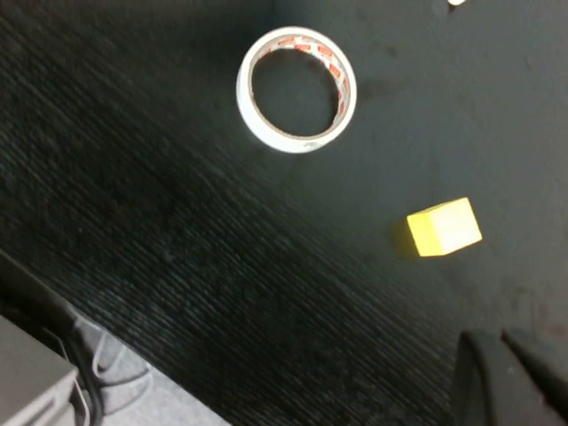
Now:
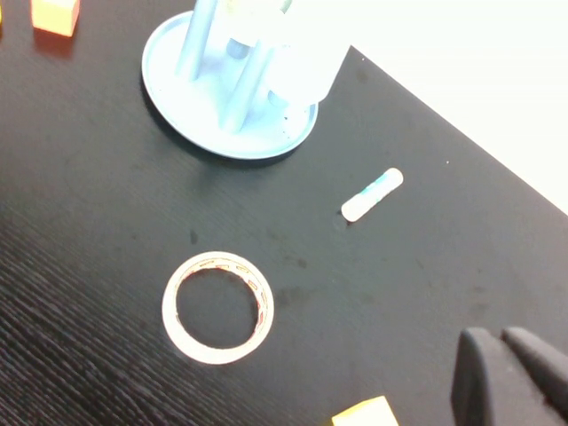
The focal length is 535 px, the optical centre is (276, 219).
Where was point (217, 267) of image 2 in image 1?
[297, 48]
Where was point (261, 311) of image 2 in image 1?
[342, 102]
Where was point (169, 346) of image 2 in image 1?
[242, 129]
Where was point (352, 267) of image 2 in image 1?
[449, 60]
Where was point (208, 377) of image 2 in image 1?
[281, 165]
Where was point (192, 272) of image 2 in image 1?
[269, 51]
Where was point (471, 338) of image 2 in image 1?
on the gripper
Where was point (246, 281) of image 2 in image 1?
[327, 67]
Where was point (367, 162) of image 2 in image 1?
out of view
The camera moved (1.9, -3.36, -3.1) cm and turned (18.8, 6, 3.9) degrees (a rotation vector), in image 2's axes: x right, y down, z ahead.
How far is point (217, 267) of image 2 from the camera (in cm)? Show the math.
Same point in image 1: (297, 48)
Lens distortion: small
Corrected for the turn = (297, 48) rotated by (-18.8, -6, -3.9) degrees = (235, 230)
Parallax in y = 230 - 267 = -37 px
Pixels from centre = 230 - 219 = 11 px
Depth = (focal length × move down - pixels from centre × move ahead) / parallax = (535 × (-3.36) - 11 × (-3.1)) / (-37) = (-1797.6 - (-34.1)) / (-37) = -1763.5 / (-37) = 47.7 cm
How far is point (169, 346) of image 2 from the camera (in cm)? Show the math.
Same point in image 1: (242, 129)
Lens distortion: small
Corrected for the turn = (242, 129) rotated by (-18.8, -6, -3.9) degrees = (185, 311)
Parallax in y = 311 - 346 = -35 px
Pixels from centre = 311 - 219 = 92 px
Depth = (focal length × move down - pixels from centre × move ahead) / parallax = (535 × (-3.36) - 92 × (-3.1)) / (-35) = (-1797.6 - (-285.2)) / (-35) = -1512.4 / (-35) = 43.2 cm
